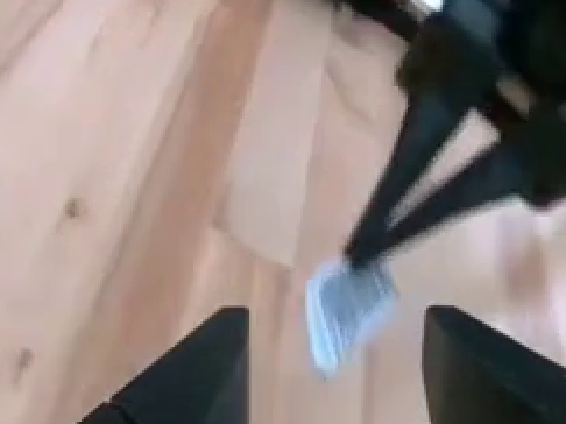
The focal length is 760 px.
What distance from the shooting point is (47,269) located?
286 mm

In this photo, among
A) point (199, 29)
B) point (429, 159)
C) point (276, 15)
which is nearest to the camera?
point (429, 159)

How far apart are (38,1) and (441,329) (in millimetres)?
345

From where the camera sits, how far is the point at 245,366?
91 millimetres

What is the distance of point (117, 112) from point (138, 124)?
11mm

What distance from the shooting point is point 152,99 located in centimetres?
38.3

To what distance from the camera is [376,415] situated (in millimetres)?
327

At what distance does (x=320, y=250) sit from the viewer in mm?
377

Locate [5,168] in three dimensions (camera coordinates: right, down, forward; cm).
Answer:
(-11.3, -1.8, 30.6)

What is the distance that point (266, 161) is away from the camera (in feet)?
1.313

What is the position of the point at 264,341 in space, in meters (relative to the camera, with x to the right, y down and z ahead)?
(-0.008, 0.055, 0.320)

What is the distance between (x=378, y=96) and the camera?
0.510 meters

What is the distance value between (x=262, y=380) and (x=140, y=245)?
0.076 m

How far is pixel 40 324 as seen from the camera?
270 mm

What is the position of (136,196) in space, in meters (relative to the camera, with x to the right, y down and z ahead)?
(-0.065, -0.007, 0.334)

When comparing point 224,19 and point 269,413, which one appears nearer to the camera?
point 269,413

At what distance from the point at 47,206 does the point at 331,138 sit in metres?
0.193

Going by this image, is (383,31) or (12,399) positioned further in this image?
(383,31)

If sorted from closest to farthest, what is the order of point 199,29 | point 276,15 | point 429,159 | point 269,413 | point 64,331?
point 429,159 < point 64,331 < point 269,413 < point 199,29 < point 276,15

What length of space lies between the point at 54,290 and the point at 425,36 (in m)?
0.162

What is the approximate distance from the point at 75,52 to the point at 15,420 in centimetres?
19.9

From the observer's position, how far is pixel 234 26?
471mm

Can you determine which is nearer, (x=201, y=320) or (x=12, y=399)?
(x=12, y=399)
